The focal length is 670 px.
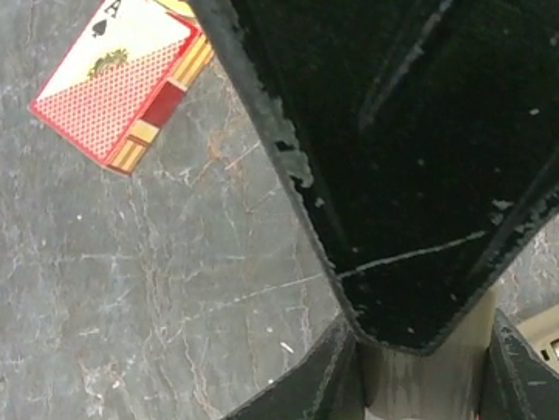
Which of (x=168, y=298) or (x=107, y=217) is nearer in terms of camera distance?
(x=168, y=298)

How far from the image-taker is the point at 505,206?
0.255ft

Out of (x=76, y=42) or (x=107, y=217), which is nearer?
(x=107, y=217)

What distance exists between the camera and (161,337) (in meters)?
0.375

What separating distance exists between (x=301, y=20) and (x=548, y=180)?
0.109 feet

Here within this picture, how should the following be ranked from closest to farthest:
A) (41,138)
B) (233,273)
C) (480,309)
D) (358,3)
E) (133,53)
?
1. (358,3)
2. (480,309)
3. (233,273)
4. (133,53)
5. (41,138)

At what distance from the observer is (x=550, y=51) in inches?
2.56

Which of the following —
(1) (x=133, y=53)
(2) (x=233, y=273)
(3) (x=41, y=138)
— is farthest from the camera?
(3) (x=41, y=138)

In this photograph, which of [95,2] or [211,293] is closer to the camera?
[211,293]

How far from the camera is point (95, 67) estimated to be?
401 millimetres

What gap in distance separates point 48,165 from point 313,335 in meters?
0.193

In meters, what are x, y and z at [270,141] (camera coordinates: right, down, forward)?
(-0.001, -0.007, 0.075)

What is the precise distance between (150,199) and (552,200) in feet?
1.100

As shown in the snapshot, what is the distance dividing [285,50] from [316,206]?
20mm

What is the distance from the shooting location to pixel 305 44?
6.8 cm

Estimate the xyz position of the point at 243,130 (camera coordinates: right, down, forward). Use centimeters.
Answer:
(-1.7, -4.3, 38.0)

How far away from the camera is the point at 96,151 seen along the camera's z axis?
39.0cm

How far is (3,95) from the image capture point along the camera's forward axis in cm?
45.2

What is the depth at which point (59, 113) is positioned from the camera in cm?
40.5

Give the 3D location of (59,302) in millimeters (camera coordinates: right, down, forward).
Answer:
(-119, 52, 406)

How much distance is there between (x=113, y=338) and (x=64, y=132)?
0.379 ft

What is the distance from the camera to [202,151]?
1.270 ft

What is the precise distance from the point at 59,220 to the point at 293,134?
0.365 meters
